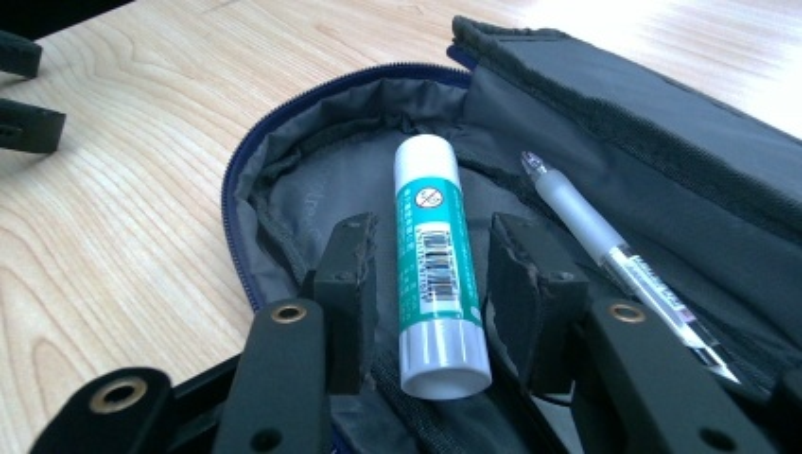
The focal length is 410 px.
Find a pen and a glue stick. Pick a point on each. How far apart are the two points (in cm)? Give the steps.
Pen: pixel (611, 252), depth ≈ 13.8 cm
Glue stick: pixel (441, 343), depth ≈ 8.9 cm
Offset across the image ≈ 6.4 cm
Depth offset = 13.8 - 8.9 = 4.9 cm
Total distance = sqrt(offset across the image^2 + depth offset^2) = sqrt(6.4^2 + 4.9^2) = 8.1 cm
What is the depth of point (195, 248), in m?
0.175
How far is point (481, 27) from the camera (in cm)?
20.1
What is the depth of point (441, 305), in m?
0.094
